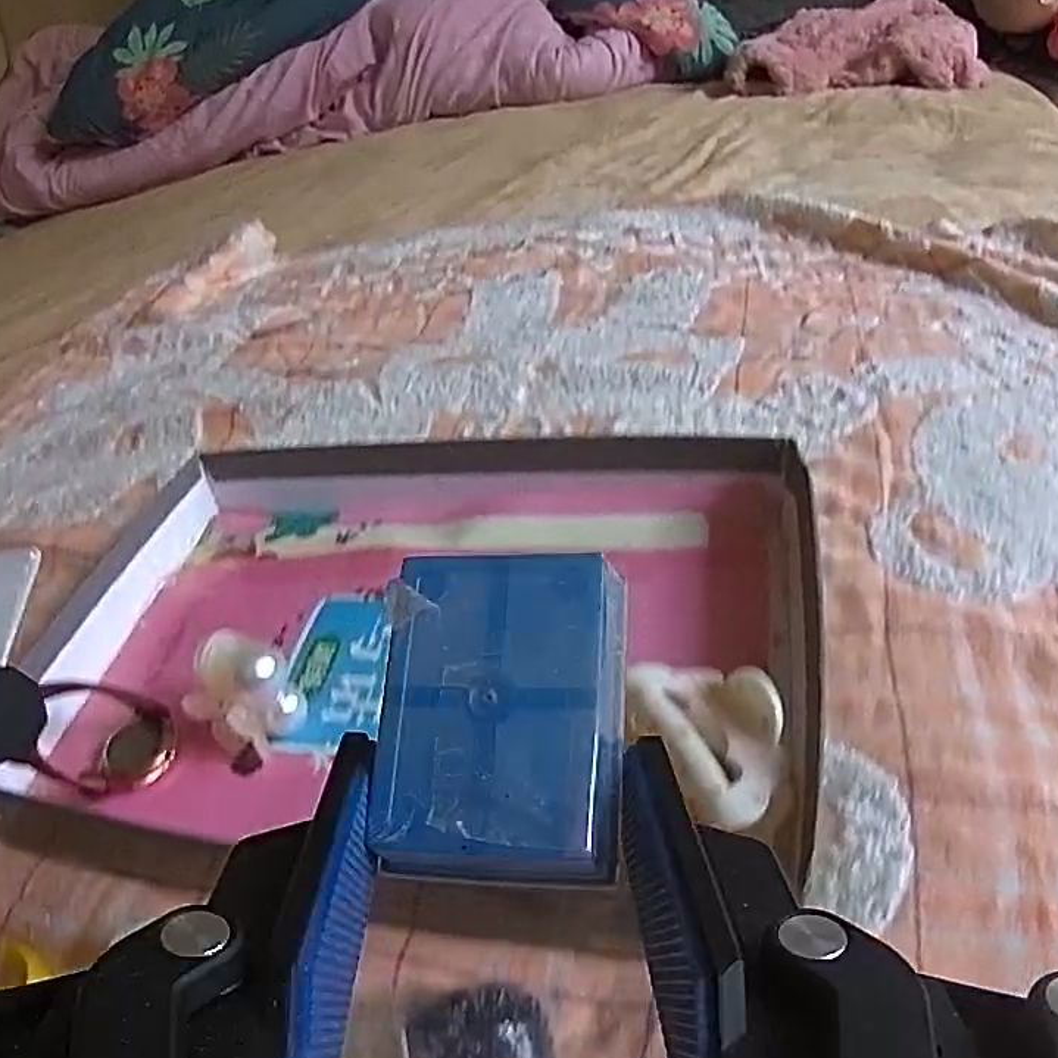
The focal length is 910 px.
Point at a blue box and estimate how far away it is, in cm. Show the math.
Pixel: (505, 659)
Endpoints: (381, 711), (622, 721)
Apparent size = sqrt((622 - 381)^2 + (721 - 711)^2) = 241 px
Physical size: about 3.0 cm
Depth = focal length * physical size / apparent size = 910 * 3.0 / 241 = 11.3 cm
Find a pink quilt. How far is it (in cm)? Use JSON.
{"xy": [480, 41], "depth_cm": 134.2}
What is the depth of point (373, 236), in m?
0.878
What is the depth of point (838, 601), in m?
0.340
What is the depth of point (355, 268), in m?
0.780
